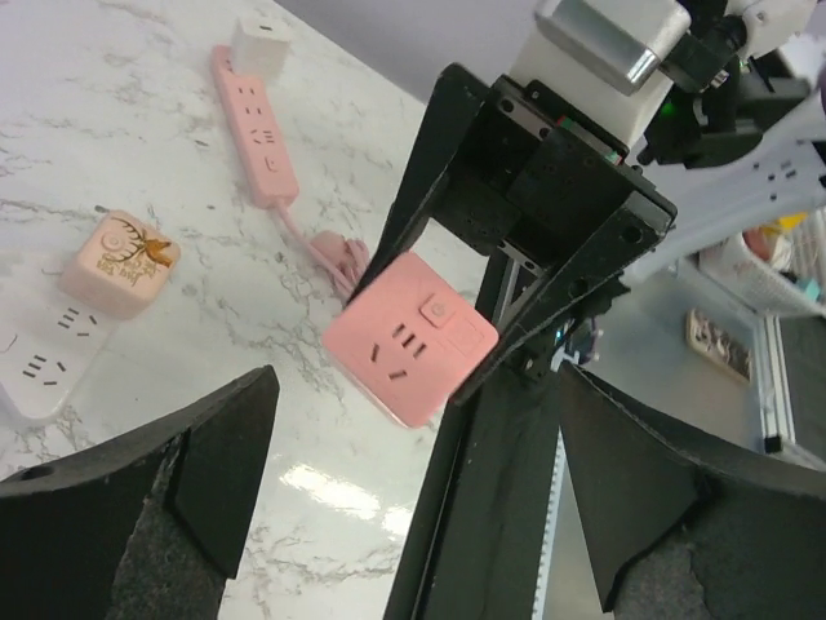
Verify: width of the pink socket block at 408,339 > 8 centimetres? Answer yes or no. no
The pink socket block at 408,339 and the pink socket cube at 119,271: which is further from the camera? the pink socket cube
